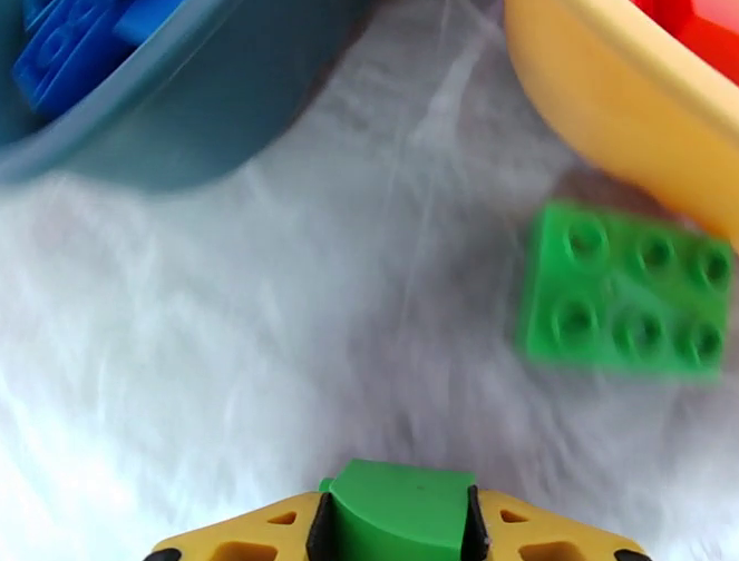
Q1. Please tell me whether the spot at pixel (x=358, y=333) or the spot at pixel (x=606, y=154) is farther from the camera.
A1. The spot at pixel (x=358, y=333).

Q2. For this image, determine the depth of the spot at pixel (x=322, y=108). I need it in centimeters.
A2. 11.6 cm.

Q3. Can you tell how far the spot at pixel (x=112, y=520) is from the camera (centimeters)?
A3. 12.0 cm.

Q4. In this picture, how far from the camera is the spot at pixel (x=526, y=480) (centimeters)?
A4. 10.3 cm.

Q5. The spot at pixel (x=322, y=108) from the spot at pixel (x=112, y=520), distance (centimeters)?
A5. 14.2 cm.

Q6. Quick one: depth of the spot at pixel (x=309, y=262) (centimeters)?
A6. 11.4 cm.

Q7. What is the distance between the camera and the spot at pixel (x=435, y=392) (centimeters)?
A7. 10.8 cm.

